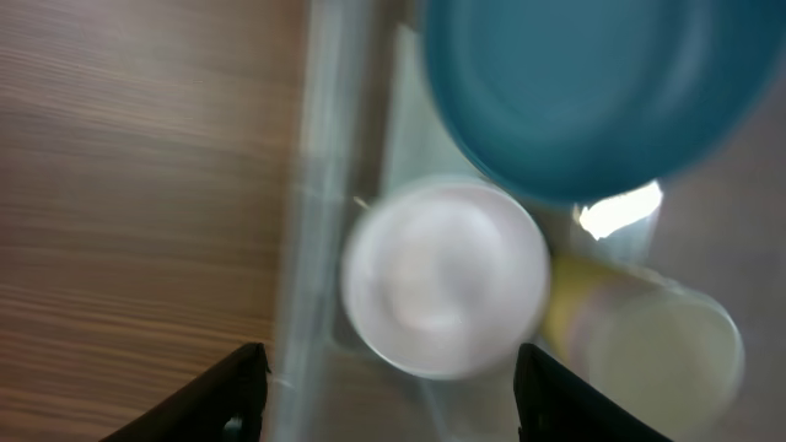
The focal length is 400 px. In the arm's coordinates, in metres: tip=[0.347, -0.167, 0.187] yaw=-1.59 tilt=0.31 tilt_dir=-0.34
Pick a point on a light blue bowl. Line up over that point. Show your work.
Light blue bowl: pixel (593, 90)
Where the gripper would land: (369, 240)
Offset right in the picture ≈ 0.149 m
Offset up in the picture ≈ 0.093 m
Picture right, in the arm's axes = (cos(yaw), sin(yaw)) = (cos(-1.59), sin(-1.59)) = (-0.019, -1.000)
Picture up, in the arm's axes = (-sin(yaw), cos(yaw)) = (1.000, -0.019)
Move = offset right · picture right + offset up · picture up = 0.149 · (-0.019, -1.000) + 0.093 · (1.000, -0.019) = (0.090, -0.151) m
Target = tip + move = (0.347, -0.167) + (0.090, -0.151) = (0.437, -0.318) m
Length of the move = √(0.090² + (-0.151)²) = 0.176 m
Lined up before the move (within 0.02 m)? 0.176 ≥ 0.02, so no
